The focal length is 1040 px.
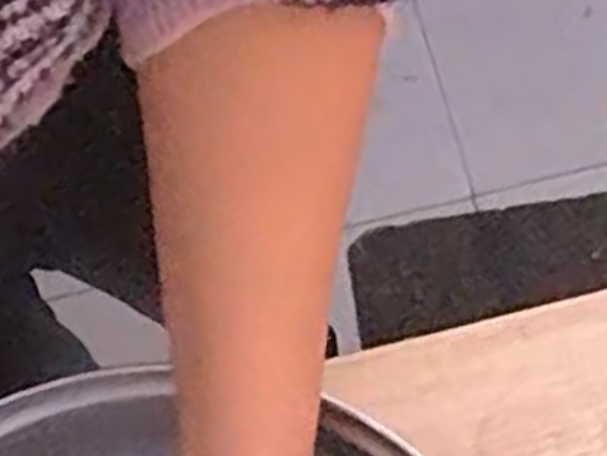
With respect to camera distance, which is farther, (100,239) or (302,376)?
(100,239)

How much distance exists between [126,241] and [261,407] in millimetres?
331

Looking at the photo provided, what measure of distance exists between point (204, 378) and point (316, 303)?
0.042 meters

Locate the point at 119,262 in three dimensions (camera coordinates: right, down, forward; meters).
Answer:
(-0.108, 0.021, 0.634)

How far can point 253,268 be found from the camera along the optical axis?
1.035 feet

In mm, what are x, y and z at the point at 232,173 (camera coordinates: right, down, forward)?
(-20, -15, 309)

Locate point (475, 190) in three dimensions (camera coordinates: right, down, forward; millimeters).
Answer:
(208, -44, 1251)

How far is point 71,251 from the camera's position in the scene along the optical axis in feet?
2.061

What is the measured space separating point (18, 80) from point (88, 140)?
1.213ft

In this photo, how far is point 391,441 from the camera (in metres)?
0.349

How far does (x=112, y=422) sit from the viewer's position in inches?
15.78

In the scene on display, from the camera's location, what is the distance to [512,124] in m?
1.275

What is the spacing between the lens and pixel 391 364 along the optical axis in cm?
44.2

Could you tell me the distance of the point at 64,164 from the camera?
24.79 inches

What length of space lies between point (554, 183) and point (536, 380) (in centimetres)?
84.6

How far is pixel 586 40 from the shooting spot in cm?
129.5

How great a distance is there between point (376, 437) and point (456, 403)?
97 mm

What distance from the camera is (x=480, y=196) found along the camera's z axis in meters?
1.249

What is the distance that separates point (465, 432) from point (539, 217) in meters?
0.834
